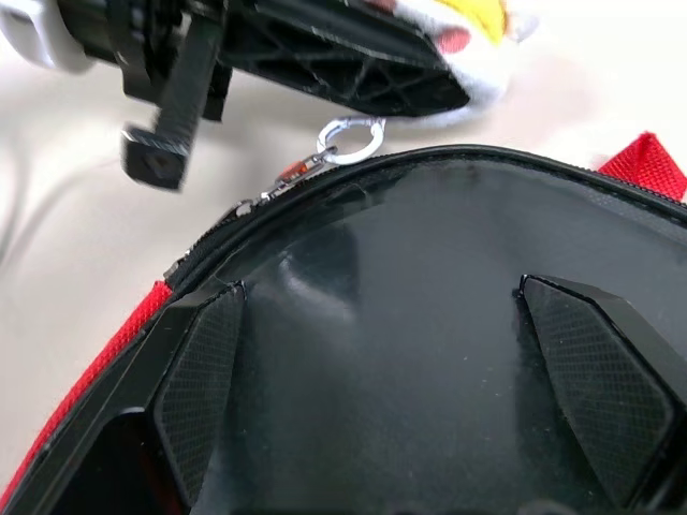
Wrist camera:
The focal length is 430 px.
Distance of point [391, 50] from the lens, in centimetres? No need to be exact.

10

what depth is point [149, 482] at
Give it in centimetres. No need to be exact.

6

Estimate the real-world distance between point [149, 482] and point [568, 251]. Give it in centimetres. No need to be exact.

11

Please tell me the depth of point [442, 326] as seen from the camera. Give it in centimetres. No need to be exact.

10

